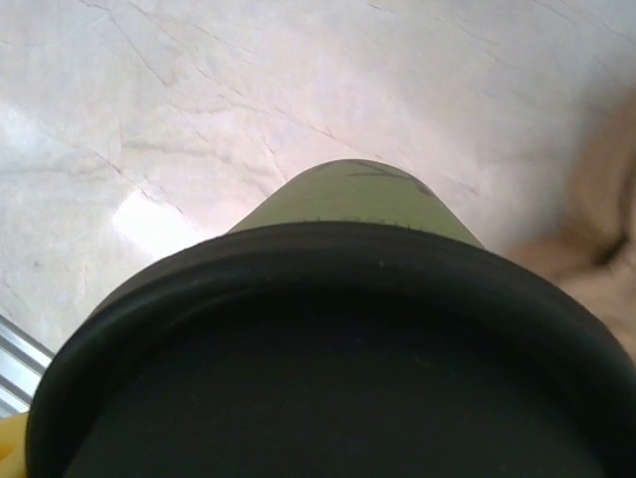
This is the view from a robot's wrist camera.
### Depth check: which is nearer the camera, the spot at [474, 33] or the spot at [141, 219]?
The spot at [474, 33].

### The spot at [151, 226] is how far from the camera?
322 mm.

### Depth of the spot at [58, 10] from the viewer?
303 mm.

